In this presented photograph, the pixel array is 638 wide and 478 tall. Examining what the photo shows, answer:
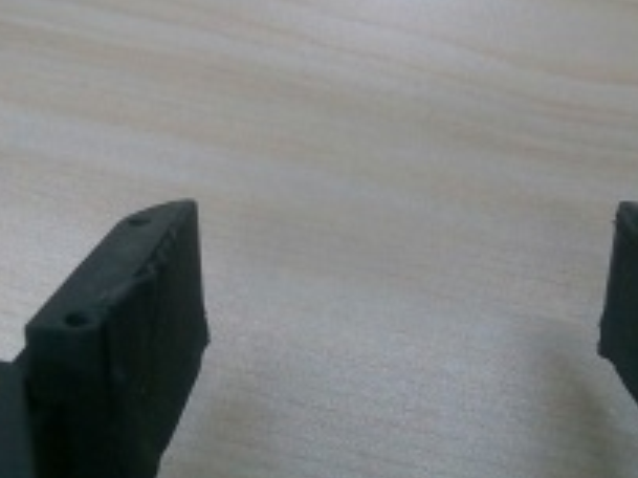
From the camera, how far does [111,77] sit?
0.504ft

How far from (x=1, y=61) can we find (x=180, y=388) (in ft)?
0.35

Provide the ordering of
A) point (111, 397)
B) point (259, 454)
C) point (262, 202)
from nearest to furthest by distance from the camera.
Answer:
point (111, 397), point (259, 454), point (262, 202)

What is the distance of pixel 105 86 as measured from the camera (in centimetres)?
15.3

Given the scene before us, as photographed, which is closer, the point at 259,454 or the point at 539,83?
the point at 259,454

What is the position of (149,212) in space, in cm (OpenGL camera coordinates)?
(-2.3, 0.4, -9.3)

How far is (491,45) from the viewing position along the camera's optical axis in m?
0.15

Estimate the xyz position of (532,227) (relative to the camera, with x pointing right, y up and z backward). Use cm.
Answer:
(4.2, 0.2, -13.2)

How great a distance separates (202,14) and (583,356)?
11.3 cm

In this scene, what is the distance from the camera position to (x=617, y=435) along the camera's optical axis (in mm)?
115

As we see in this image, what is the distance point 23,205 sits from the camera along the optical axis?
140 millimetres

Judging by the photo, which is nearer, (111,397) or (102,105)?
(111,397)

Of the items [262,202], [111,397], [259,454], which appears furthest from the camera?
[262,202]

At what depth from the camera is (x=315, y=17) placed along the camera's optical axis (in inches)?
6.24

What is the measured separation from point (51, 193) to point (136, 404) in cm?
8.1

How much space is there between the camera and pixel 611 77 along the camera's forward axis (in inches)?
5.76

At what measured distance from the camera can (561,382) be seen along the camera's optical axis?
119 millimetres

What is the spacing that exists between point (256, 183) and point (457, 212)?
0.134ft

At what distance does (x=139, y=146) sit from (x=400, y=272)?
6.1 cm

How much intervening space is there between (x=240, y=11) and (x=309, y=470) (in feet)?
0.34

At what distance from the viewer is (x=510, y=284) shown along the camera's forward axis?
12.7cm

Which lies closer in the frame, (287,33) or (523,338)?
(523,338)

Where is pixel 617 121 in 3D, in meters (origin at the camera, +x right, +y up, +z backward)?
(0.063, 0.025, -0.141)
